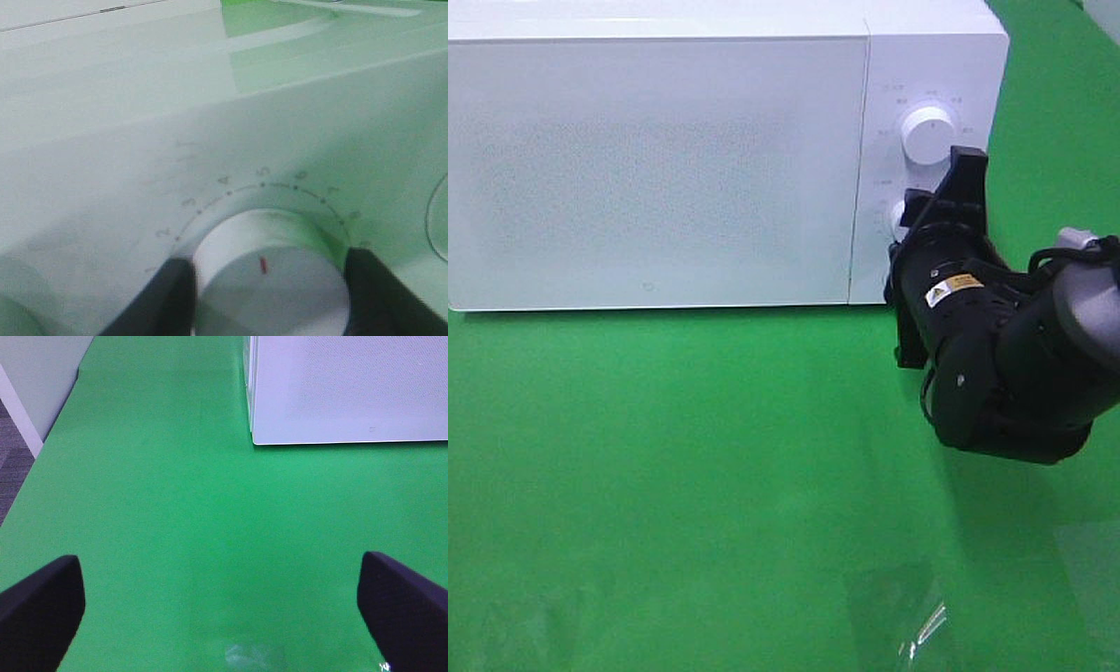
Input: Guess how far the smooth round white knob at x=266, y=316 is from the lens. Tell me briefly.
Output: Depth: 110 mm.
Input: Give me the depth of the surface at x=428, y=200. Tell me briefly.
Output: The surface at x=428, y=200 sits about 125 mm away.
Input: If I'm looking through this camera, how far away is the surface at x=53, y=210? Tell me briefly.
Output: 115 mm.
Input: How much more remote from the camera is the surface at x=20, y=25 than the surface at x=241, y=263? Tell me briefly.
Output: Around 550 mm deeper.
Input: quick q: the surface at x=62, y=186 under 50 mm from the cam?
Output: No.
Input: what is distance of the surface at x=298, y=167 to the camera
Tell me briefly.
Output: The surface at x=298, y=167 sits about 117 mm away.
